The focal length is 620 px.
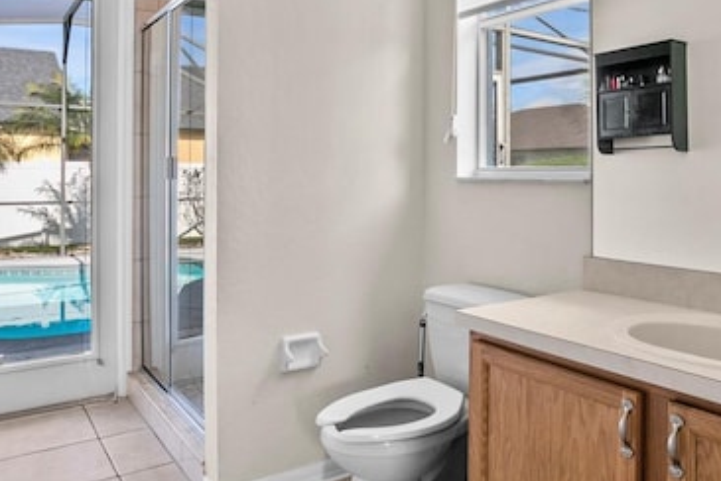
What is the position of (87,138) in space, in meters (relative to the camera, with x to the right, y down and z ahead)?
(-1.40, -0.53, 3.18)

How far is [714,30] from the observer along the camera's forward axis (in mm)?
1588

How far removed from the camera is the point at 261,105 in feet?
7.19

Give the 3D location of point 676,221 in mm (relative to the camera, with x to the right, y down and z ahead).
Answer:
(893, -56, 1725)

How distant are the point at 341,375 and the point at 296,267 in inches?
19.1

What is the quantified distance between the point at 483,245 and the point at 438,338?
1.33 ft

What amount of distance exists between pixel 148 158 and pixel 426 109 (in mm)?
1481

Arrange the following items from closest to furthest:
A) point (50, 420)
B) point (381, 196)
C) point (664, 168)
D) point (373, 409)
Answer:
point (664, 168) → point (373, 409) → point (381, 196) → point (50, 420)

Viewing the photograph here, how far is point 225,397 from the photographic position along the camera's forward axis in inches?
87.7

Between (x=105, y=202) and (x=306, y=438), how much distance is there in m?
1.67

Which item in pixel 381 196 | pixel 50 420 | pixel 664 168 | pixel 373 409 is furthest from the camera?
pixel 50 420

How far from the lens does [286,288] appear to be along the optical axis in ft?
7.63

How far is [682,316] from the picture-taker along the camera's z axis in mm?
1608

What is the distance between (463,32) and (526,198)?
736 mm

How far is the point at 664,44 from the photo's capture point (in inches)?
66.7

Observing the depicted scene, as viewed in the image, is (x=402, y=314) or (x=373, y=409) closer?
(x=373, y=409)

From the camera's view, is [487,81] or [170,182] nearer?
[487,81]

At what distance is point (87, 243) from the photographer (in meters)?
3.24

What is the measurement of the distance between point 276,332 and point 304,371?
0.20 m

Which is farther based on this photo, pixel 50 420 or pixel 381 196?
pixel 50 420

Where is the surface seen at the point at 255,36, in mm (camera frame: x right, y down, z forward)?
(-373, -727, 2147)

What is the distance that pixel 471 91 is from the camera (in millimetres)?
2437

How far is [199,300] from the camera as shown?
8.89ft
